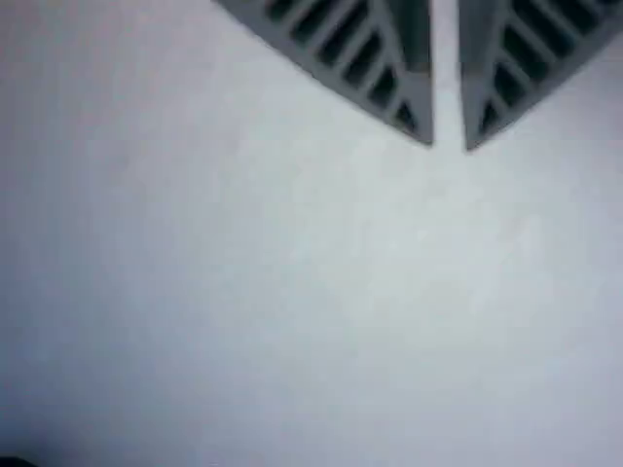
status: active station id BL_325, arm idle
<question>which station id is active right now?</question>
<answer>the active station id is BL_325.</answer>
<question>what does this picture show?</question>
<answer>two grey ribbed gripper fingers pointing down from the top edge over a plain, pale surface.</answer>
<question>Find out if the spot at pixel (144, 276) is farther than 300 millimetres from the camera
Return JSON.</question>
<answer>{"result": false}</answer>
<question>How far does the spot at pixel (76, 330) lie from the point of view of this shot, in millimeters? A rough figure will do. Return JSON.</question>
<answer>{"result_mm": 176}</answer>
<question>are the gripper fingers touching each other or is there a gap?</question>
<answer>there's a small gap</answer>
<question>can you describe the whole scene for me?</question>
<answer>the view is mostly a blank, whitish surface that gets darker and bluer toward the lower left. two grey, slatted gripper fingers come in from the top with their tips close together. a bit of something dark peeks in at the bottom left corner, and nothing is being held.</answer>
